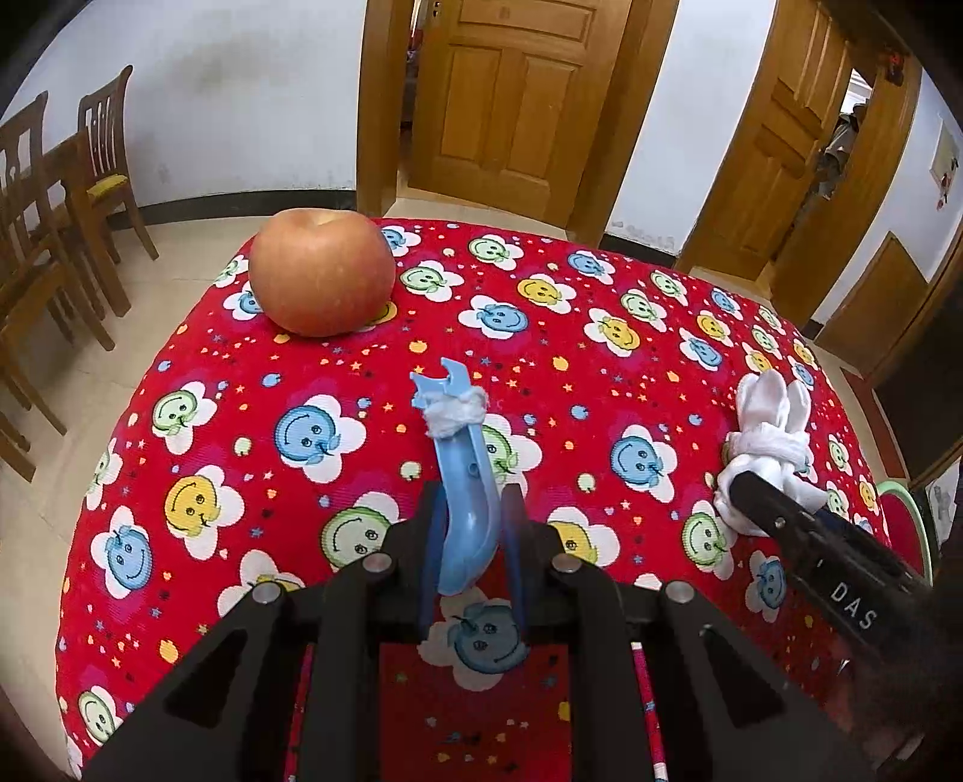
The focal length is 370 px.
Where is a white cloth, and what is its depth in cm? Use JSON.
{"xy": [446, 414], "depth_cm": 12.3}
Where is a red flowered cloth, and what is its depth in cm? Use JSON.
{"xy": [259, 455], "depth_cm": 13.2}
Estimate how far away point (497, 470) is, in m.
0.15
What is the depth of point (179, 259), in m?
1.08
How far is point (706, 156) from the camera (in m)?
0.94
